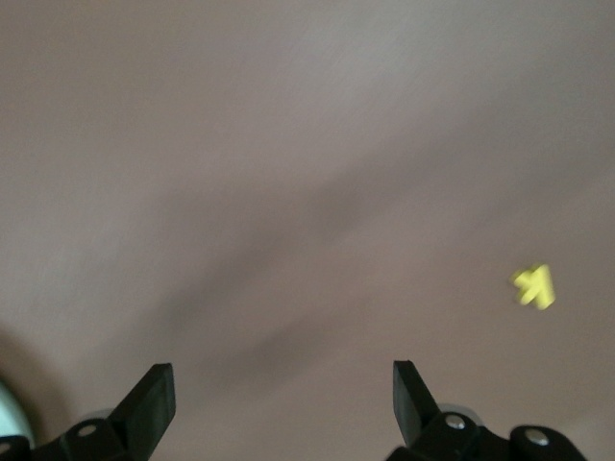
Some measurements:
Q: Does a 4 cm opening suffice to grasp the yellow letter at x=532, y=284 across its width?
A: Yes.
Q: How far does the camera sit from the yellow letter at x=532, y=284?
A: 283 mm.
